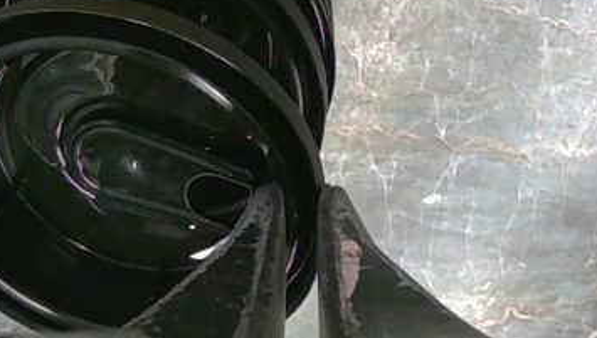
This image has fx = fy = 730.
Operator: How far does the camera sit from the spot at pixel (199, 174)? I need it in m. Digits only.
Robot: 0.162
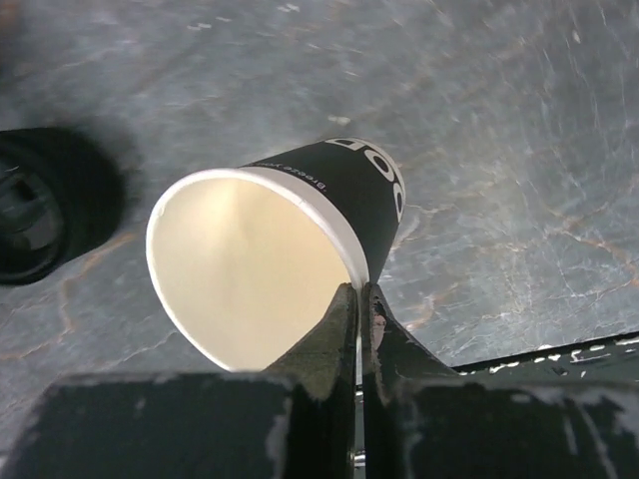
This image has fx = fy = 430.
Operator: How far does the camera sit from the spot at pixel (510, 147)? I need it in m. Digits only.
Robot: 0.289
